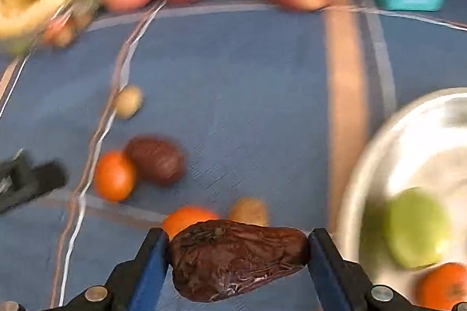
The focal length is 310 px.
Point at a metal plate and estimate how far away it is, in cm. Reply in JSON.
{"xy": [462, 123], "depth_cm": 18.4}
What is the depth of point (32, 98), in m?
0.302
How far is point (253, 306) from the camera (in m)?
0.175
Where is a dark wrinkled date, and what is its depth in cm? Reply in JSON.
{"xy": [237, 258], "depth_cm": 10.2}
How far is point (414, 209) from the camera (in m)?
0.152
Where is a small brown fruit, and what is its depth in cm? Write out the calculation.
Position in the image: (248, 210)
Opposite edges: (231, 207), (268, 213)
Size in the image = sqrt((268 - 231)^2 + (213 - 207)^2) = 37 px
Actual size: about 2.3 cm
Distance = focal length * actual size / size in the image = 310 * 2.3 / 37 = 19.3 cm
